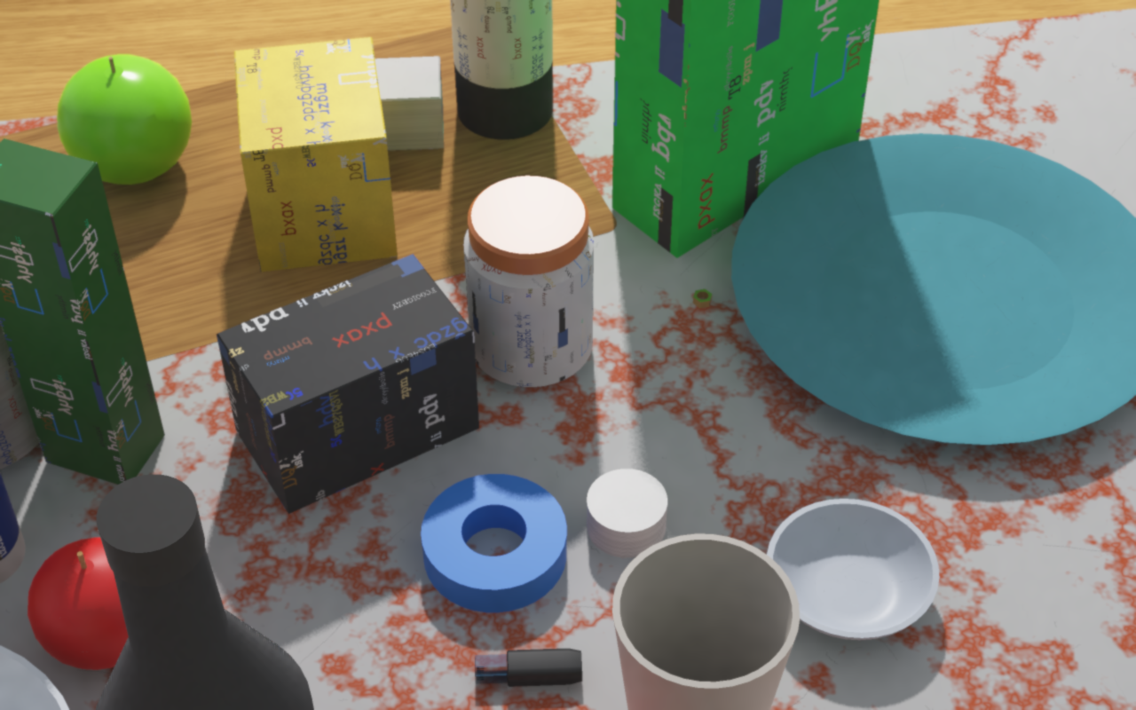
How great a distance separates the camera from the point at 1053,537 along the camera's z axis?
930 millimetres

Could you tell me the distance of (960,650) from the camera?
884mm

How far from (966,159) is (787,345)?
0.628ft

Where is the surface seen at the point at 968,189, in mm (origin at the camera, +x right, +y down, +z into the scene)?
(235, -97, 1092)

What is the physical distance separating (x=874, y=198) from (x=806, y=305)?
3.89 inches

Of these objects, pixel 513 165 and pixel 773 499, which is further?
pixel 513 165

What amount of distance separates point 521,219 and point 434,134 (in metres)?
0.199

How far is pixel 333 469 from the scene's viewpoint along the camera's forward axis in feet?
3.072

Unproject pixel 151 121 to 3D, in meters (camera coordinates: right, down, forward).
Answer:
(-0.238, -0.134, 1.066)

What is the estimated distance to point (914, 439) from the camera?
974mm

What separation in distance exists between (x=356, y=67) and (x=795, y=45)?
0.801ft

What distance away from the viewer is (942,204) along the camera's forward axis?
3.572 ft

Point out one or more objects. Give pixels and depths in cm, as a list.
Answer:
- box [315,153]: 100.2 cm
- cube [412,102]: 110.3 cm

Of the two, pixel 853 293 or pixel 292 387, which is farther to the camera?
pixel 853 293

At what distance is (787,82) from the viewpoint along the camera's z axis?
103.7 centimetres

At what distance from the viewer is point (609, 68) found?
118.4 cm

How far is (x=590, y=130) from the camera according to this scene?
1.144 meters

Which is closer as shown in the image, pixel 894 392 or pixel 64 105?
pixel 894 392
